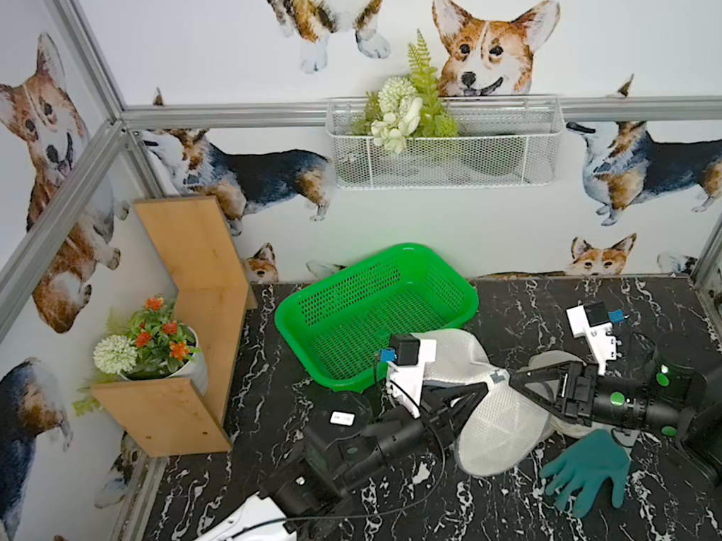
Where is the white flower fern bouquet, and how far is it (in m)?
(400, 111), 0.809 m
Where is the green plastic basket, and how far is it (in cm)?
(338, 324), 115.3 cm
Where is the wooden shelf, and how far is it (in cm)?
(166, 417), 85.3 cm
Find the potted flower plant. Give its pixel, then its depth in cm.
(154, 343), 83.9 cm
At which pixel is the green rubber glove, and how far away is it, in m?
(597, 456), 0.945 m
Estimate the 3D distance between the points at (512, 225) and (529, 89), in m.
0.309
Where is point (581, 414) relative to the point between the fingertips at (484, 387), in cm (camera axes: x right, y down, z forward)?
9.6, 2.0, -8.8
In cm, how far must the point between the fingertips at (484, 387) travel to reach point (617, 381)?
15.7
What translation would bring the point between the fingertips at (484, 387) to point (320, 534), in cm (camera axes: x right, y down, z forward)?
-18.4, 14.2, -10.8
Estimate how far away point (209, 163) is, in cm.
103.0
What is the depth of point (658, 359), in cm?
54.3
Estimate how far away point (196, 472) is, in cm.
94.8
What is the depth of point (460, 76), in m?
0.921
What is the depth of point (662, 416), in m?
0.572
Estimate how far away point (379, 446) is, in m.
0.589
